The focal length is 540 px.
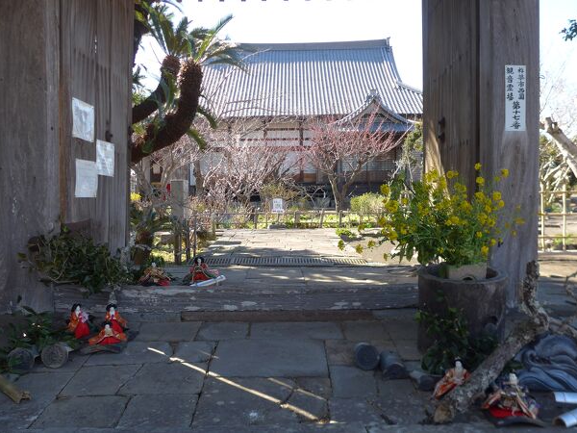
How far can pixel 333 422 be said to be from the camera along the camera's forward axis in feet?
9.55

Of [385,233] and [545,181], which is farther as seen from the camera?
[545,181]

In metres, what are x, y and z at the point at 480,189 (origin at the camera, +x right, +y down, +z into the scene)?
(1.53, -0.22, 4.28)

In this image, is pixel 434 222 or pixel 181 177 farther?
pixel 181 177

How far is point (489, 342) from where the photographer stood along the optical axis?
3422 millimetres

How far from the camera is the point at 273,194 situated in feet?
54.6

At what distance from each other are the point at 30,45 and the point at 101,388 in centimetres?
253

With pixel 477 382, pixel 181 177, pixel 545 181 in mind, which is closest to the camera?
pixel 477 382

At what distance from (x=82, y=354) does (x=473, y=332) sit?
2768 mm

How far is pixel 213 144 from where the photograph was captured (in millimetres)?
14194

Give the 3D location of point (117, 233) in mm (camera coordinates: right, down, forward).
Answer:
(-1710, 169, 5409)

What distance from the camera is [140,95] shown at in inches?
432

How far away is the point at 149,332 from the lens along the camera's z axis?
443 centimetres

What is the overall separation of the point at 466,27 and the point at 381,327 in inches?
110

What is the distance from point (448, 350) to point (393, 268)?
11.9ft

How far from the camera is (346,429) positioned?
2.83 m

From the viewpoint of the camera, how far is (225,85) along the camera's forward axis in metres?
26.6

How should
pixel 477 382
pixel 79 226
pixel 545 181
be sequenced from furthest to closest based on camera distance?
pixel 545 181 > pixel 79 226 > pixel 477 382

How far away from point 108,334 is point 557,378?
3.06m

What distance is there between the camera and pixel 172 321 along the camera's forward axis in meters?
4.70

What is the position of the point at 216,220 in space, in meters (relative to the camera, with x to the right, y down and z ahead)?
(-1.89, 0.11, 14.25)

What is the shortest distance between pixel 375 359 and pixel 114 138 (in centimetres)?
333
